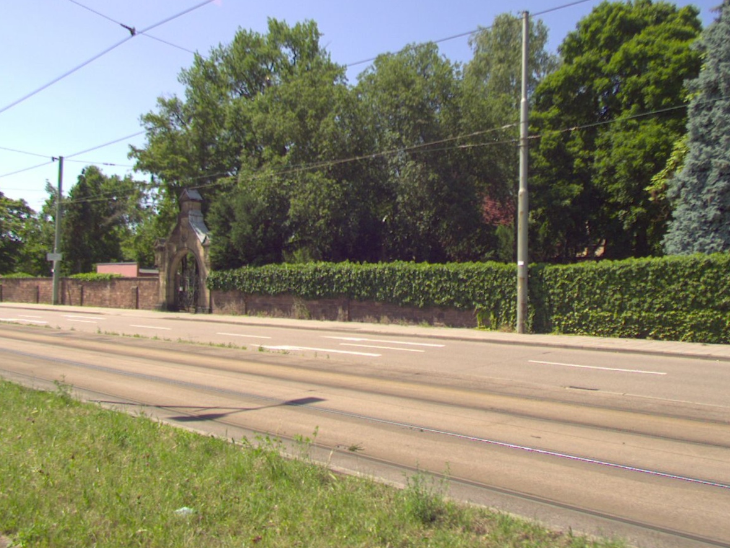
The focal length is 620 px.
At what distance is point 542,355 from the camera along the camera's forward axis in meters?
14.7

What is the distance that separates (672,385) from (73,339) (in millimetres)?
15725

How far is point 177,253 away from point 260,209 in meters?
7.12

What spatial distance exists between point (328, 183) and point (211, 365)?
1794 cm

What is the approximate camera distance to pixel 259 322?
83.9ft

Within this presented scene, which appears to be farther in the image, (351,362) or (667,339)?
(667,339)

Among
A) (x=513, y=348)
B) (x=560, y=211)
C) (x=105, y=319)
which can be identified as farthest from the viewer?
(x=560, y=211)

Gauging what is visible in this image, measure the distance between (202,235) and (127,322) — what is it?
7495 millimetres

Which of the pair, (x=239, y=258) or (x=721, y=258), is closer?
(x=721, y=258)

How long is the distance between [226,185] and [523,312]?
64.8ft

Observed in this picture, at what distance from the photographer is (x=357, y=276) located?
83.8 ft

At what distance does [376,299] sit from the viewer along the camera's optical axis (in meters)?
25.3

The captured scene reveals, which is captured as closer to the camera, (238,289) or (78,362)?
(78,362)

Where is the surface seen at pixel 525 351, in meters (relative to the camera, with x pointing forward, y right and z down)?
(15.69, 4.05, 1.91)

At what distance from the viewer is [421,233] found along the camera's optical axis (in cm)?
3232

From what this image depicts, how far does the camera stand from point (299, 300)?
1104 inches

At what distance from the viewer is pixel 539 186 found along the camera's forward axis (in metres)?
37.0

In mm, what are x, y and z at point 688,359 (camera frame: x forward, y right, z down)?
(14013, 7255, 1858)

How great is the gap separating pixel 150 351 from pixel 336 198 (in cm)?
1601

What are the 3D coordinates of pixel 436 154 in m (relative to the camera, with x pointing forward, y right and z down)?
(32.78, 3.79, -6.14)

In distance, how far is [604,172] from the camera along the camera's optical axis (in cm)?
3700

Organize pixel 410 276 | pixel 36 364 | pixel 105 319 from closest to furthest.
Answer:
1. pixel 36 364
2. pixel 410 276
3. pixel 105 319

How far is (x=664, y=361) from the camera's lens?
45.0 feet
